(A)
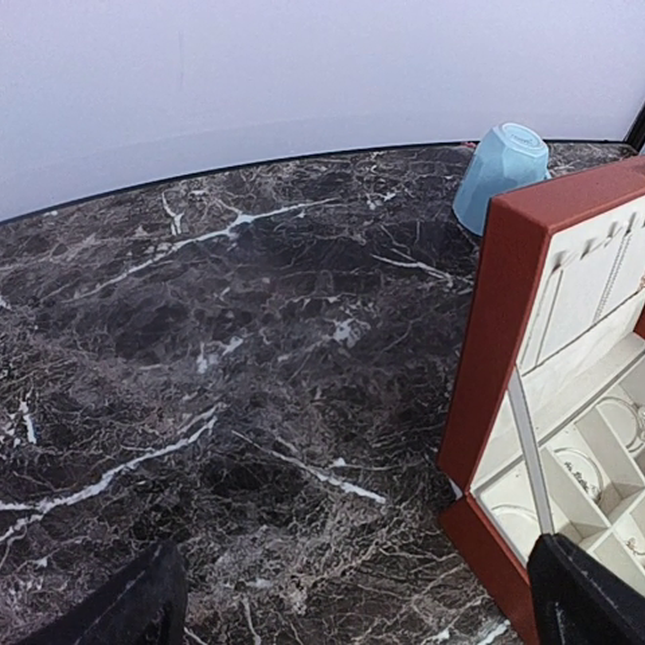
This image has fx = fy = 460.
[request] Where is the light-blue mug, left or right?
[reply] Right.
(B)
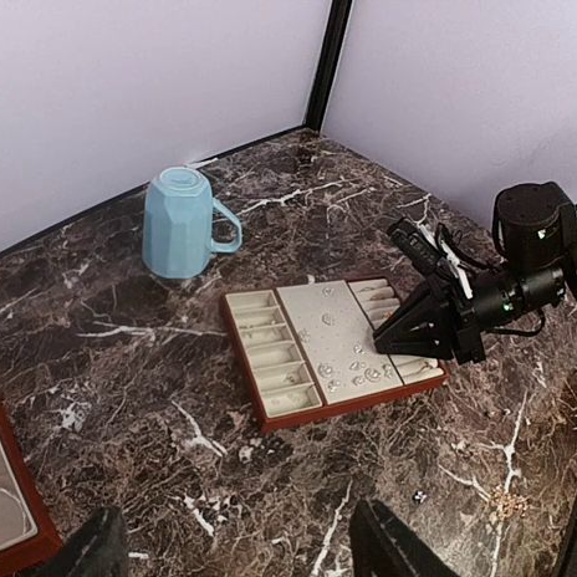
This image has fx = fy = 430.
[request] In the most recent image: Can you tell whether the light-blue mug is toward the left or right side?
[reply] Left.
